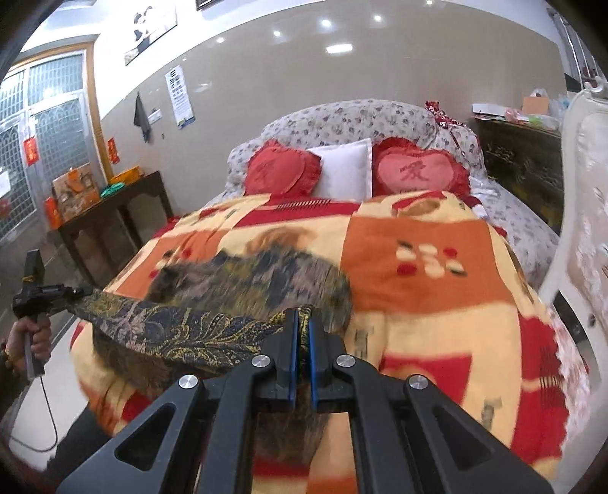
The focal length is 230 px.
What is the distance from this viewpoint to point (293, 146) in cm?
104.7

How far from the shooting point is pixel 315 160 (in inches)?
35.15

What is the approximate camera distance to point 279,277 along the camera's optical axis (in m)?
0.418

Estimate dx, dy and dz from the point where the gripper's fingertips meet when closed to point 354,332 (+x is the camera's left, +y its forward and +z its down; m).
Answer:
(-0.072, 0.199, 0.078)

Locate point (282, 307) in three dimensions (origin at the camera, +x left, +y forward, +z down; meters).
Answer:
(0.035, 0.362, 0.082)

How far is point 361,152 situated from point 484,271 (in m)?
0.729

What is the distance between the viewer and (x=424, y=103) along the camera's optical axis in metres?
1.006

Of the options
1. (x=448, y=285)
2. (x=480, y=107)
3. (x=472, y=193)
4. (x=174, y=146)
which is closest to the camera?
(x=448, y=285)

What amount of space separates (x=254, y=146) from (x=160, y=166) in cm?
116.5

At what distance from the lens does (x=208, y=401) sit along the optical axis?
0.201 feet

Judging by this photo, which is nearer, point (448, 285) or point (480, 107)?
point (448, 285)

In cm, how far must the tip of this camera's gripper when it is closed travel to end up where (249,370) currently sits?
6.0

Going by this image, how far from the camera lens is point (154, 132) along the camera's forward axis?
1.501 m

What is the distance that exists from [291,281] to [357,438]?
1.169 feet

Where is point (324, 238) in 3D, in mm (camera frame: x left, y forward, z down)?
(-39, 463, -33)

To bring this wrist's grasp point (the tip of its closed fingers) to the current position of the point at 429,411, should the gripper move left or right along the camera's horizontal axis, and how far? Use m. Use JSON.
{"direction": "right", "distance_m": 0.035}

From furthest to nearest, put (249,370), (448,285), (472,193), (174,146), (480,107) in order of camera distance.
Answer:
(174,146), (480,107), (472,193), (448,285), (249,370)

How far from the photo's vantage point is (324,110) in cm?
97.3

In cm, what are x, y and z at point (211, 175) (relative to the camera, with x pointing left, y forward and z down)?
(72.2, 162.9, -61.5)

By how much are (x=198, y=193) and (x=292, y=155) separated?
1193mm

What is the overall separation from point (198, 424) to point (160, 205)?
91.00 inches

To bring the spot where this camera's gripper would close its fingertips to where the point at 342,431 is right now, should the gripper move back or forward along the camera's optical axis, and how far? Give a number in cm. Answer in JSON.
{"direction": "forward", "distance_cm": 7.9}

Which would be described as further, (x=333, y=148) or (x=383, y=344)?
(x=333, y=148)

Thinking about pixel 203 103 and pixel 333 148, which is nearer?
pixel 333 148

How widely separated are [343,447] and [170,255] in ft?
2.032

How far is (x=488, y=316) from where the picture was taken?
0.262 metres

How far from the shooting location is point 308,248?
451 mm
